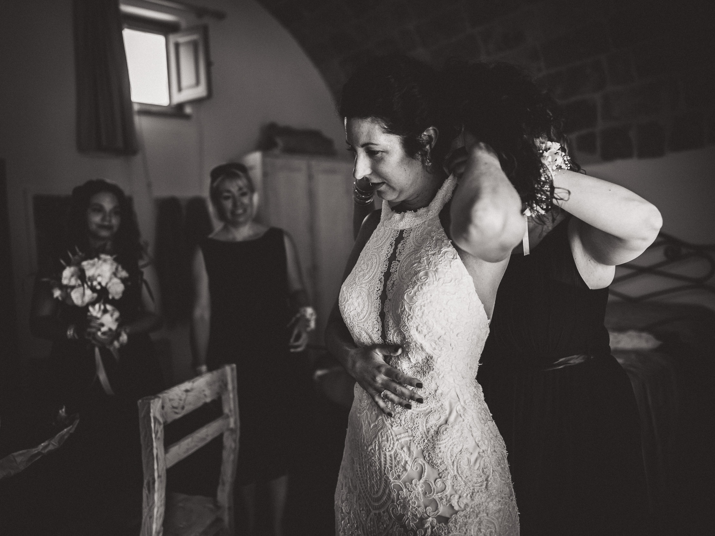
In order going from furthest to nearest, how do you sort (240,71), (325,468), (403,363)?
(240,71) → (325,468) → (403,363)

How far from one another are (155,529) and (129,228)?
176cm

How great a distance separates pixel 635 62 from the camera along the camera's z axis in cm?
411

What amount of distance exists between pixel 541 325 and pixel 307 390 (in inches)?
78.4

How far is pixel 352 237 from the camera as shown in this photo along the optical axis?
5.86m

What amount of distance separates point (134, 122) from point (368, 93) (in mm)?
4074

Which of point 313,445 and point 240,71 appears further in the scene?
point 240,71

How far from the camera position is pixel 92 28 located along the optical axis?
4.38m

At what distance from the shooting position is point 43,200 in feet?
14.0

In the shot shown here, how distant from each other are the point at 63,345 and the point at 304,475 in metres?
1.80

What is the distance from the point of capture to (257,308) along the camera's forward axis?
2970 mm

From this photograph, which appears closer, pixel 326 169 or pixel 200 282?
pixel 200 282

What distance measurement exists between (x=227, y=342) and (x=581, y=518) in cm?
197

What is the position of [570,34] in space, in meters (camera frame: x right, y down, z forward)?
(1.68, -1.85, 4.28)

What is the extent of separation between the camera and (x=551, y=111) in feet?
3.97

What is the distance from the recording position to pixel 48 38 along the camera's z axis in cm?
433

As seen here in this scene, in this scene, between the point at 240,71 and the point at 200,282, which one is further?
the point at 240,71

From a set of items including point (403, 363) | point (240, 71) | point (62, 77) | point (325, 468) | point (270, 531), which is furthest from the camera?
point (240, 71)

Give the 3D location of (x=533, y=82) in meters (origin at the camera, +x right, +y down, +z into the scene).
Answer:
(0.40, -0.42, 1.23)

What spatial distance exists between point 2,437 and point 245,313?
1.44m

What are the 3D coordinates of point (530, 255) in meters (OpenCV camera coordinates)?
(0.47, -0.03, 1.48)

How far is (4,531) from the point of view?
1694 mm

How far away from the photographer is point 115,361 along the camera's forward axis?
2.62 metres
